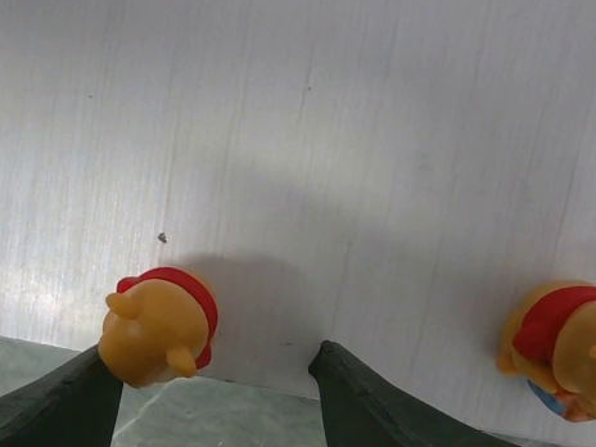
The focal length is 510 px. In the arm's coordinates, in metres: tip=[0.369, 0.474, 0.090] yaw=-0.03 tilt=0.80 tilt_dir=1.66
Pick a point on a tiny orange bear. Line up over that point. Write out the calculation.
Tiny orange bear: at (162, 319)
Going straight down, the gripper lands at: (217, 354)
Offset right in the picture: about -0.006 m
Offset up in the picture: about 0.015 m
Picture right, in the arm's axes = (cos(yaw), sin(yaw)) = (cos(-0.03), sin(-0.03)) = (1.000, -0.030)
Picture up, in the arm's axes = (-sin(yaw), cos(yaw)) = (0.030, 1.000)
Move = offset right * picture right + offset up * picture up = -0.006 * (1.000, -0.030) + 0.015 * (0.030, 1.000) = (-0.006, 0.015) m
Target = tip + move = (0.369, 0.474) + (-0.006, 0.015) = (0.363, 0.489) m
Distance to move = sqrt((-0.006)^2 + 0.015^2) = 0.016 m
Lined up before moving (within 0.02 m)? 0.016 < 0.02, so yes
